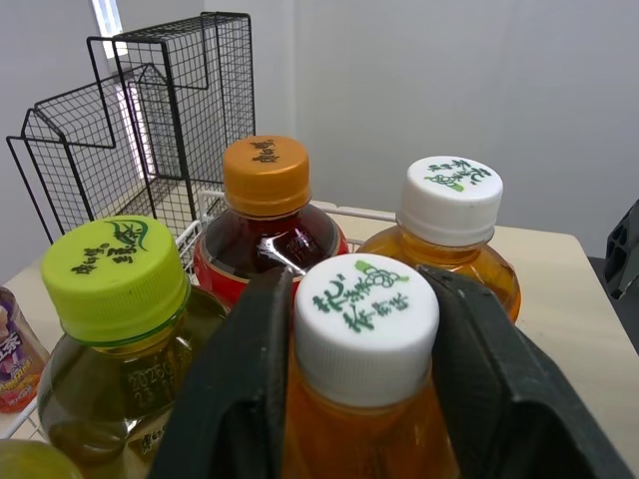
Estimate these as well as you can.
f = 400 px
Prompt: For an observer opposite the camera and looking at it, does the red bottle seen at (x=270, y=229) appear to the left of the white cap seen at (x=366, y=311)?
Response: No.

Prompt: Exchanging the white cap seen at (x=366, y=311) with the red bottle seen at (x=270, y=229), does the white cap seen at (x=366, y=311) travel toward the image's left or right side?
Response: Left.

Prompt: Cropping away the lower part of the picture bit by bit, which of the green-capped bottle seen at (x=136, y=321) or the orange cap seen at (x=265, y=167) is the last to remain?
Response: The orange cap.

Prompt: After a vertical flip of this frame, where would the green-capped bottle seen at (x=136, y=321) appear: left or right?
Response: Left.

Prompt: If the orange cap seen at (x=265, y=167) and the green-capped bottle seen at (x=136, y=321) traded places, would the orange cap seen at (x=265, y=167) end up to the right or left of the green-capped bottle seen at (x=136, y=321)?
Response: Left.

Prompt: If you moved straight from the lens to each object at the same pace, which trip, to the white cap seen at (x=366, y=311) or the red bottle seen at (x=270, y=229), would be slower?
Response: The red bottle.

